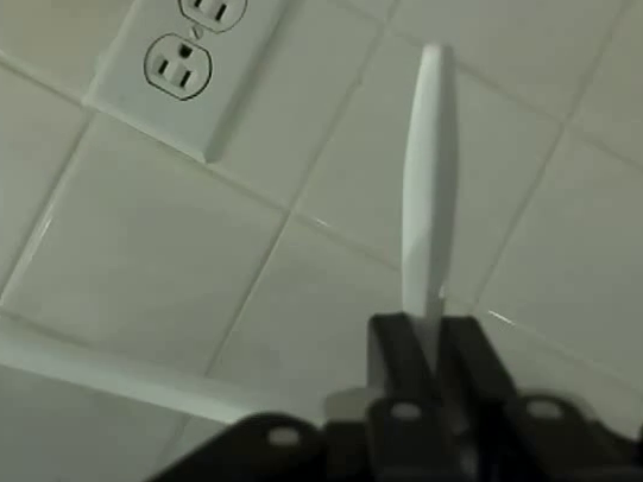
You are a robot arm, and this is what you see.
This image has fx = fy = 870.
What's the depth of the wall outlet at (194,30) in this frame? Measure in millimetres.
440 millimeters
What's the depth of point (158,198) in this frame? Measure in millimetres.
441 millimeters
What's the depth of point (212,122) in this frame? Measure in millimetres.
443 millimeters
